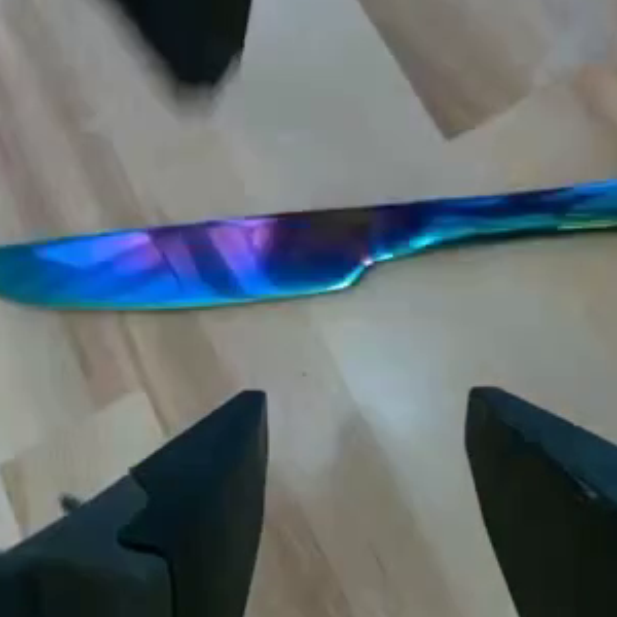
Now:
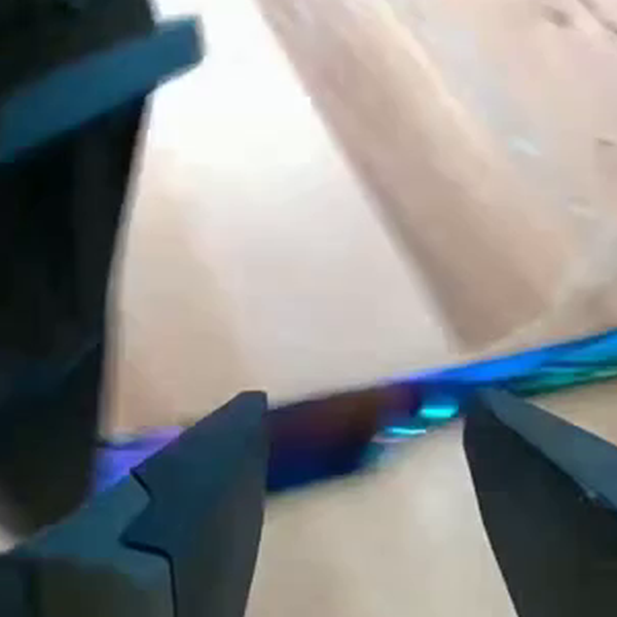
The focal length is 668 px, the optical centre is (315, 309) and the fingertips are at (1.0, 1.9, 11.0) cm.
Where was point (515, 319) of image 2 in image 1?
[495, 107]
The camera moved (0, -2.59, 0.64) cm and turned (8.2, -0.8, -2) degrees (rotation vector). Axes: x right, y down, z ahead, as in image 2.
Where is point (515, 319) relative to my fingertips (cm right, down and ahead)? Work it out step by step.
Match in image 1: (495, 107)
Lens distortion: small
With the camera's turn undone = (495, 107) rotated by (-8.2, 0.8, 2) degrees = (504, 213)
Parallax in y = 213 - 319 = -106 px
Pixels from centre = 213 - 309 = -96 px
Depth = (focal length × move down - pixels from centre × move ahead) / parallax = (668 × (-2.59) - (-96) × 0.64) / (-106) = (-1730.12 - (-61.44)) / (-106) = -1668.68 / (-106) = 15.7 cm
Right of the camera = (x - centre x) × depth / focal length = (515 - 315) × 15.7 / 668 = 4.7 cm
Down from the camera = (y - centre y) × depth / focal length = (319 - 309) × 15.7 / 668 = 0.2 cm
Offset = (right, down, depth) - fingertips = (4.7, 0.2, 15.7) - (1.0, 1.9, 11.0) = (3.7, -1.7, 4.7) cm
Between the fingers? no
